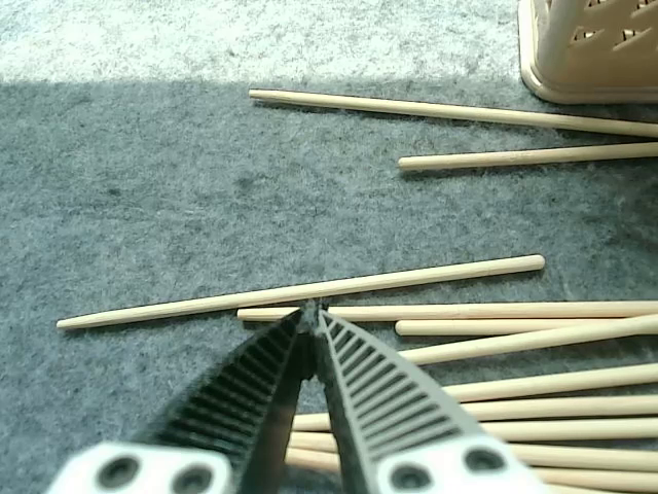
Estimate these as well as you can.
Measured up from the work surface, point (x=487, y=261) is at 0.0 cm.
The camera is 17.2 cm above the work surface.
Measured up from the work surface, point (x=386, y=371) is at 6.9 cm.
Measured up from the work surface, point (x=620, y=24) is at 4.0 cm.
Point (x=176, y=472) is 9.6 cm above the work surface.
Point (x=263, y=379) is 7.0 cm above the work surface.
